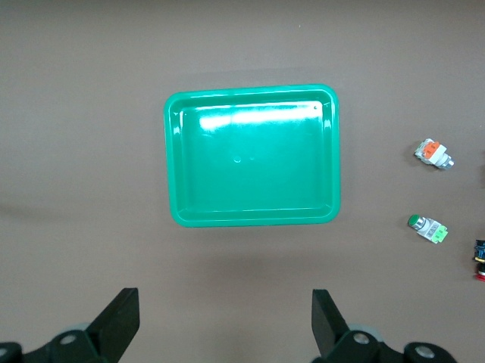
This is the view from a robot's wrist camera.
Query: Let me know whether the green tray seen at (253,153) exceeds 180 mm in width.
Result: yes
